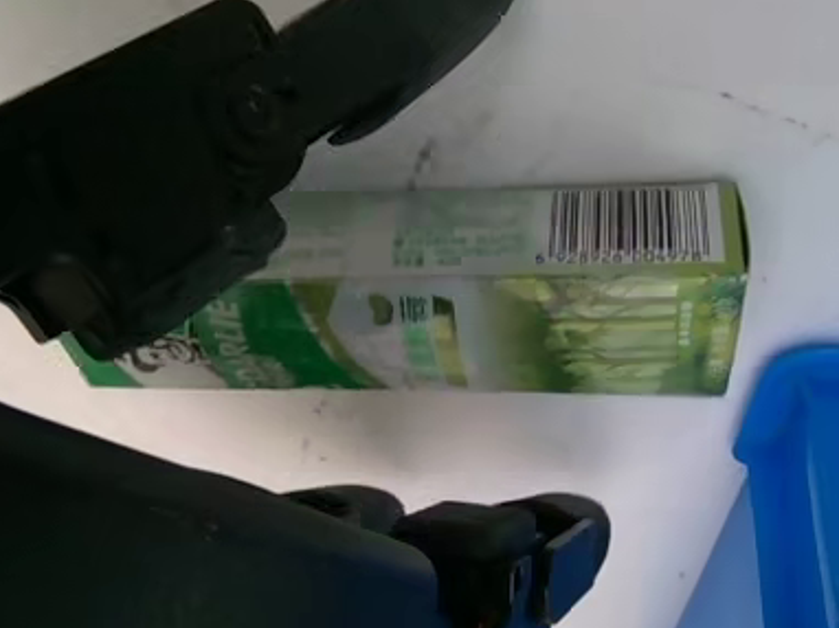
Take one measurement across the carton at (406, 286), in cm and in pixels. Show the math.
Actual size ≈ 4.2 cm
Endpoints: (406, 192), (406, 389)
Apparent size = 389 - 192 = 197 px
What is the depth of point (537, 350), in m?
0.173
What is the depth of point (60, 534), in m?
0.062
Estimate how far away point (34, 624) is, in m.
0.060
